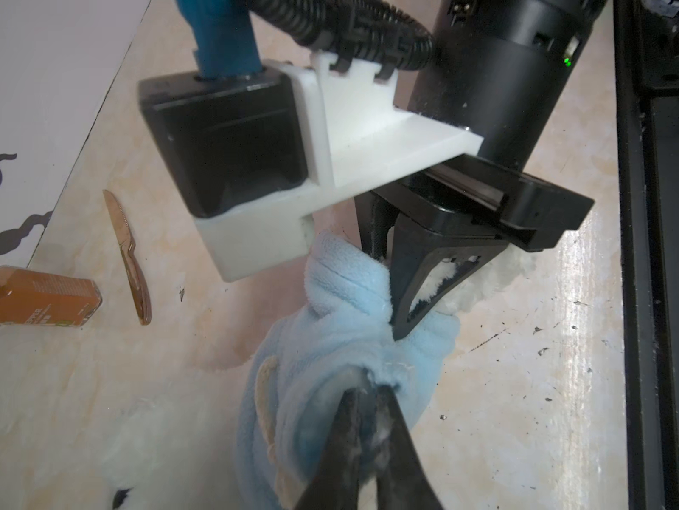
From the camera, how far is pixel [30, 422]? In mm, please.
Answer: 372 millimeters
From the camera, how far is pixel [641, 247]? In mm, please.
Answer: 198 millimeters
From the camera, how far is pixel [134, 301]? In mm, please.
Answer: 358 millimeters
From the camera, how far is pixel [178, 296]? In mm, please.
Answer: 342 millimeters
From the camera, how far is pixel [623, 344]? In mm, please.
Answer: 190 millimeters
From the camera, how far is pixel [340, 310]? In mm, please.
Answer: 127 millimeters
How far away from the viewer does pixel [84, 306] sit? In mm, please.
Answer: 368 millimeters
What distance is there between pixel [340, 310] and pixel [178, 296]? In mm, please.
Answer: 282 millimeters
